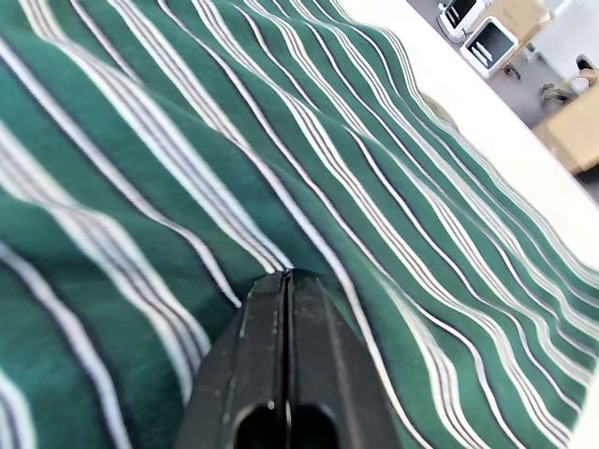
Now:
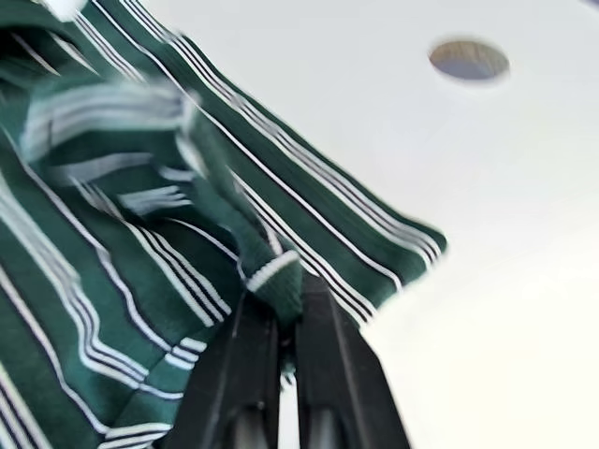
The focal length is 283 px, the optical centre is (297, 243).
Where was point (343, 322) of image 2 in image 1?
on the gripper
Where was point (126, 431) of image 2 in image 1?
out of view
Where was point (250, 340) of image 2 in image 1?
on the gripper
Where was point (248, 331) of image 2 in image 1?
on the gripper
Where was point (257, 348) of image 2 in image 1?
on the gripper
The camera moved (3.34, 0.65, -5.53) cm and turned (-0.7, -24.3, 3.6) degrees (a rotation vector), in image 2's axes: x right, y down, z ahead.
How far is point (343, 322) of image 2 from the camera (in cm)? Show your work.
In image 1: it moves with the camera, so can't triangulate
Depth ≈ 6.6 cm
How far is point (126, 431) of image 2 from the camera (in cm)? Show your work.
In image 1: out of view, so can't triangulate
Depth ≈ 10.8 cm
